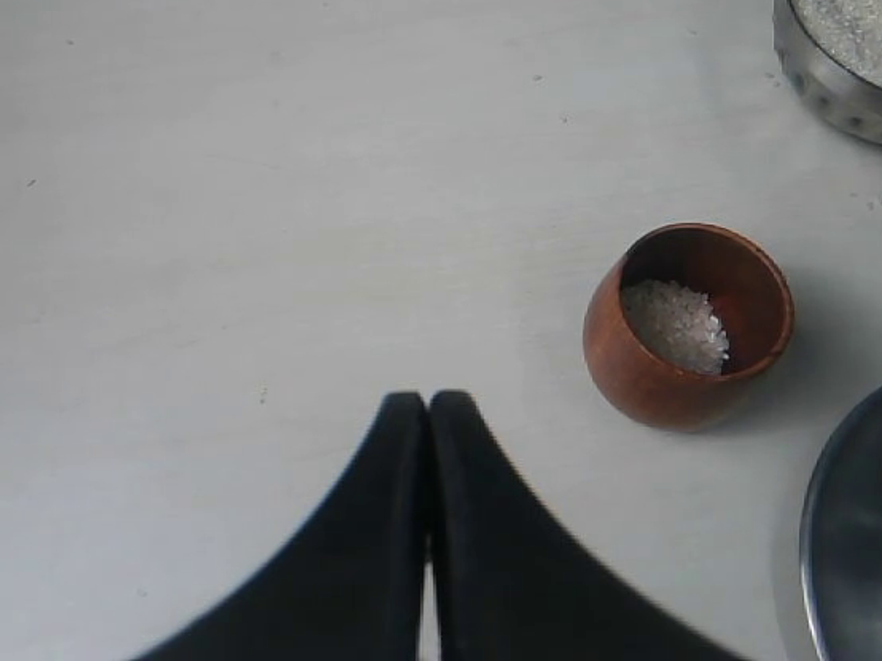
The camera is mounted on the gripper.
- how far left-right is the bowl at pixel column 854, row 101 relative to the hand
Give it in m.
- Right 0.21m
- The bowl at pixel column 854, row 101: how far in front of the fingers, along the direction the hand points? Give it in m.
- About 0.28m
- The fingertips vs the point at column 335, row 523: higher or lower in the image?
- Higher
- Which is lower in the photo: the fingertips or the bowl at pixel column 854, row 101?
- The fingertips
